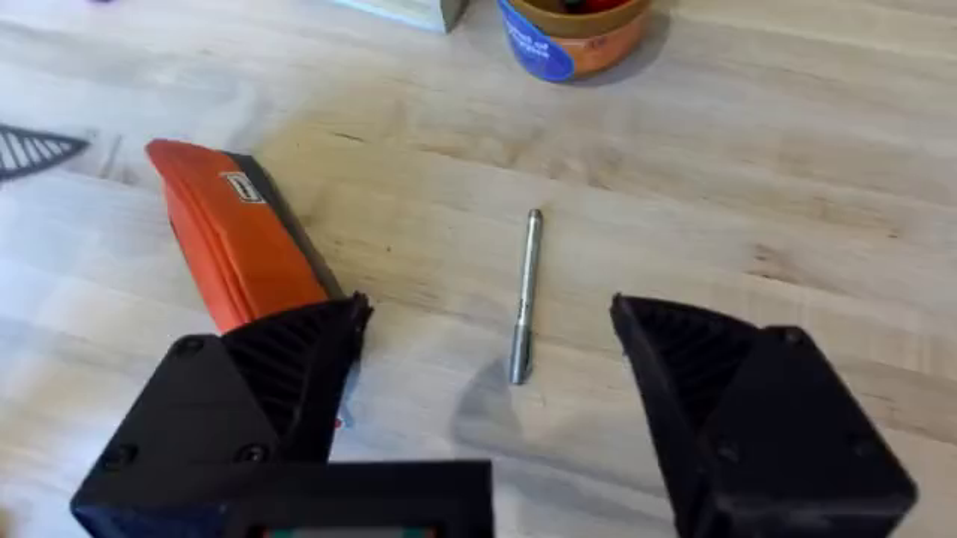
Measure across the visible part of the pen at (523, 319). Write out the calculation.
Actual span: about 14.1 cm
Edges: (518, 384), (532, 210)
Span in pixels = sqrt((532 - 518)^2 + (384 - 210)^2) = 175 px
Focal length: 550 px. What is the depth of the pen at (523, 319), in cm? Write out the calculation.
Distance = focal length * actual span / span in pixels = 550 * 14.1 / 175 = 44.3 cm
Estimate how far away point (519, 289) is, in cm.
44.0
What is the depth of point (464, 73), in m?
0.499
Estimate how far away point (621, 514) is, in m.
0.389
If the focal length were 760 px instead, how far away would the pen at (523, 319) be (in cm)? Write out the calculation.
Distance = focal length * actual span / span in pixels = 760 * 14.1 / 175 = 61.2 cm
